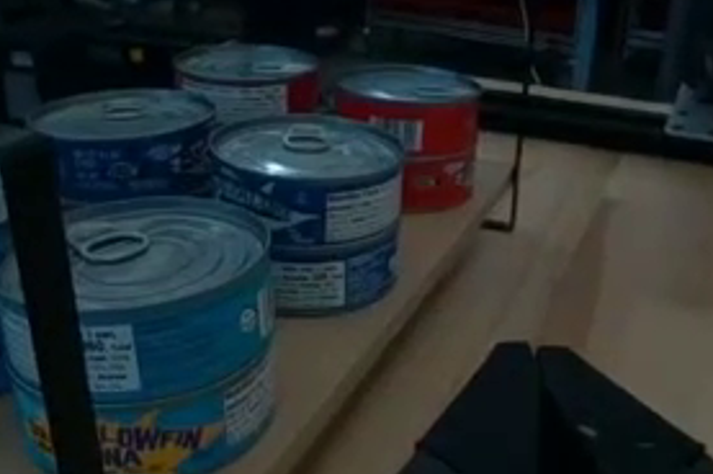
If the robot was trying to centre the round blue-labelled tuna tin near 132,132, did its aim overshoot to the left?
No.

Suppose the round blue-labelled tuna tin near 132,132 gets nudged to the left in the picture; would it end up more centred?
No.

